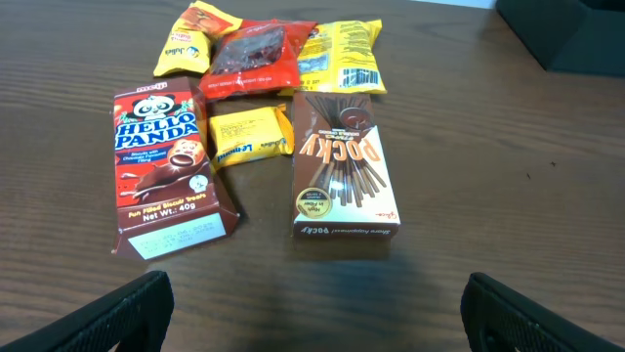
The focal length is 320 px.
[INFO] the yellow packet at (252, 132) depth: 27 cm
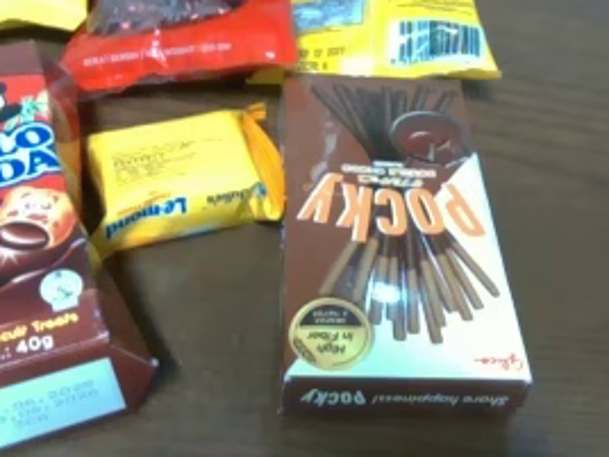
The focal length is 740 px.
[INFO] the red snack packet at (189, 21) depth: 31 cm
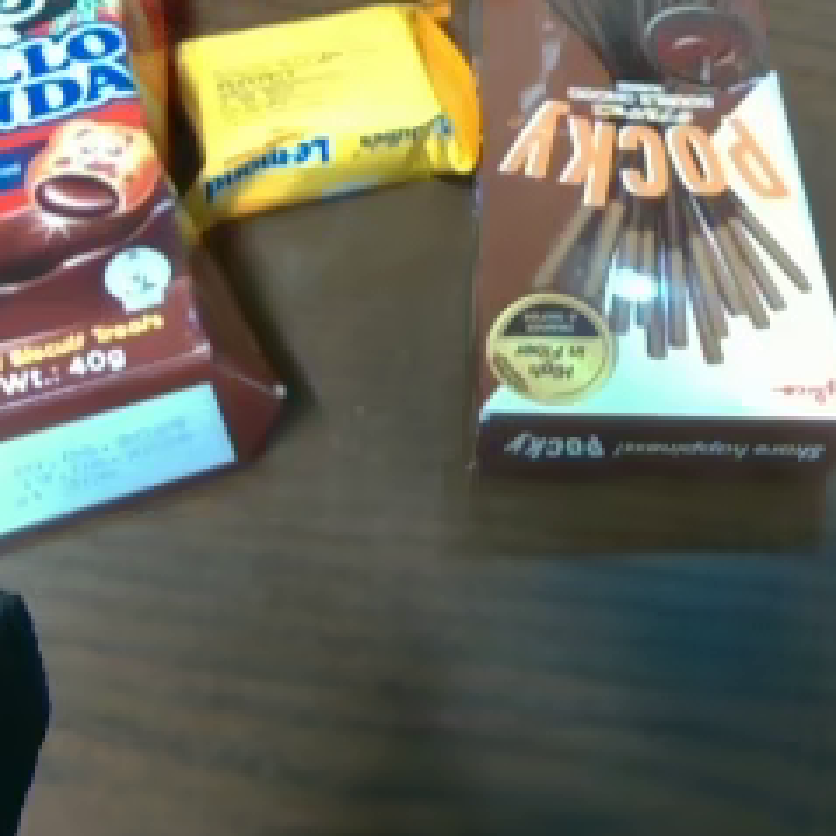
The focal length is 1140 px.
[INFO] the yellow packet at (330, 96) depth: 27 cm
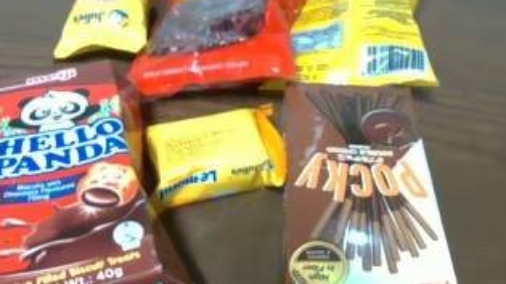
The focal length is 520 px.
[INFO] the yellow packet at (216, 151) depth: 27 cm
